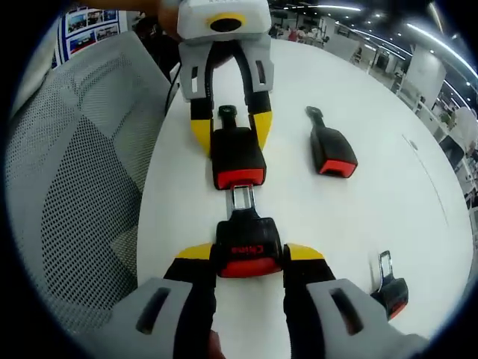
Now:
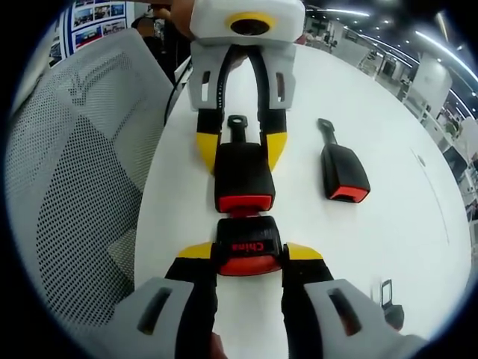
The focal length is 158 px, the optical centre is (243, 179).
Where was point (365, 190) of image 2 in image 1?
[353, 163]
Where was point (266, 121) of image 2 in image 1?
[252, 104]
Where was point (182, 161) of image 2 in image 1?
[181, 149]
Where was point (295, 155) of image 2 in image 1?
[285, 138]
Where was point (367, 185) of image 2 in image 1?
[355, 159]
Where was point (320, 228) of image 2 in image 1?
[312, 201]
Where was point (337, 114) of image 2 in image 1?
[327, 103]
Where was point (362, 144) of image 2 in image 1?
[350, 128]
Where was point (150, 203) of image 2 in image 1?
[152, 187]
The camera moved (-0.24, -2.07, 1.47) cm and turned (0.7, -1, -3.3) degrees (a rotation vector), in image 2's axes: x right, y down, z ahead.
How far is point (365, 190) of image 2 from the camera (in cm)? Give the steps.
Match in image 1: (353, 163)
Lens distortion: too large to triangulate
Depth: about 14.0 cm
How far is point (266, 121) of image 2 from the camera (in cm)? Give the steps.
Match in image 1: (252, 104)
Lens distortion: too large to triangulate
Depth: about 14.1 cm
